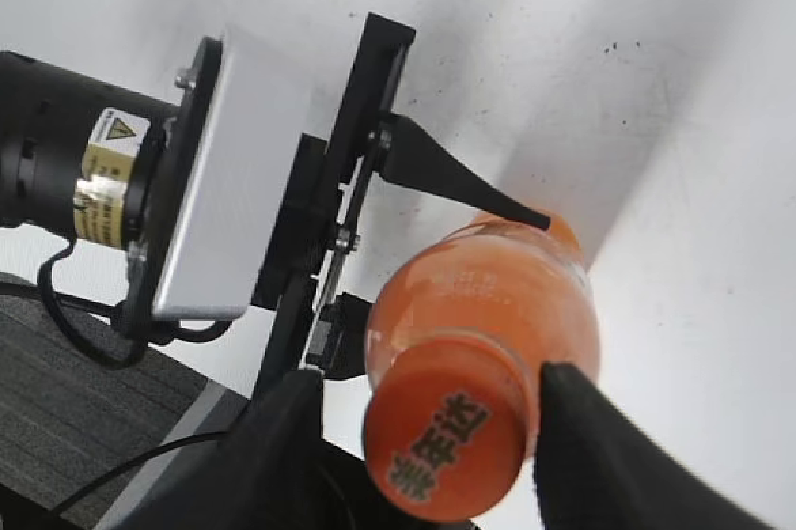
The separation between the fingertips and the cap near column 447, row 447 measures 11 millimeters.
